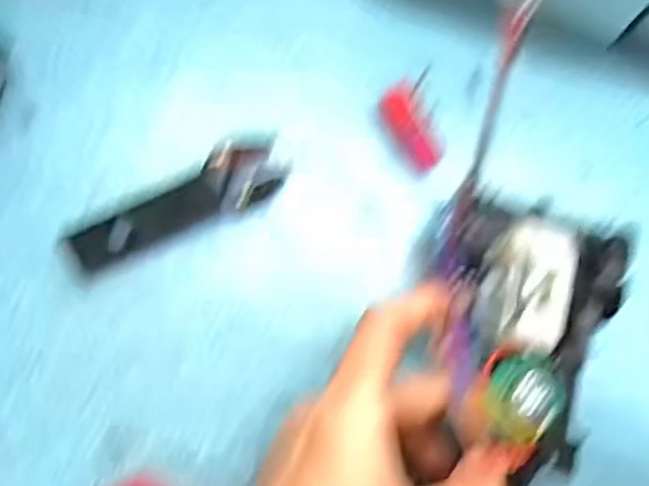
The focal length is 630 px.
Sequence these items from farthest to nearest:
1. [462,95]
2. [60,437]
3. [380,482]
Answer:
[462,95]
[60,437]
[380,482]

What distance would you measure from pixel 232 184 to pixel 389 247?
0.07 m

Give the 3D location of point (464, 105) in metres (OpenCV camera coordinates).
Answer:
(0.065, -0.064, 0.291)

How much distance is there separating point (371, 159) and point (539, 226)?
0.252 feet

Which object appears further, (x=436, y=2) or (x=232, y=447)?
(x=436, y=2)

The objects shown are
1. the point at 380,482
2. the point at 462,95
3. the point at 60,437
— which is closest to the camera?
the point at 380,482

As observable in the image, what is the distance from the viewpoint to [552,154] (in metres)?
0.29

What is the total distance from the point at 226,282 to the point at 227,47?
0.11 metres

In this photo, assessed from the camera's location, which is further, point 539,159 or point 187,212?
point 539,159

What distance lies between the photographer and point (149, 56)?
0.900ft

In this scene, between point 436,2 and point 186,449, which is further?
point 436,2

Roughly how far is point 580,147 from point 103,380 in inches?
9.32

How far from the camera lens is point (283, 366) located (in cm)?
25.5

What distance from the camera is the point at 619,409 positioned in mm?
276

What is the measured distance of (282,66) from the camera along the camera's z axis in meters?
0.28

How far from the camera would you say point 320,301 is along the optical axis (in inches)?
10.35

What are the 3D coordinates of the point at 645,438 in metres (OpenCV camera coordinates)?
(0.140, 0.086, 0.274)

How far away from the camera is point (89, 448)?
239mm

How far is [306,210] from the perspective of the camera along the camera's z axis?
268 mm

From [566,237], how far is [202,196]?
0.483ft

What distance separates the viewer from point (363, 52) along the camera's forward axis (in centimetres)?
28.7

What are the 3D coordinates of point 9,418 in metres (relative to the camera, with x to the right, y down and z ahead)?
(-0.120, 0.067, 0.237)

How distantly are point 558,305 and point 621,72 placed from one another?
0.13 m
